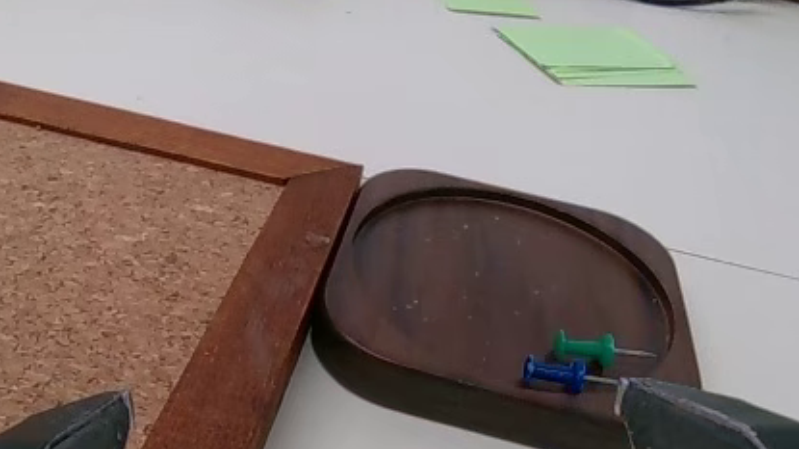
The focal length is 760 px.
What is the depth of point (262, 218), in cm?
19.5
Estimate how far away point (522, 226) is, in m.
0.22
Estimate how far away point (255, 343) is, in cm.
15.5
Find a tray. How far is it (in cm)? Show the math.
Position in the image: (468, 284)
Edge pixels: (325, 268), (695, 361)
Size in pixels = √((695 − 325)² + (361 − 268)²) = 382 px
Real size ≈ 9.0 cm
Distance from the camera = focal length × real size / size in pixels = 760 × 9.0 / 382 = 17.9 cm
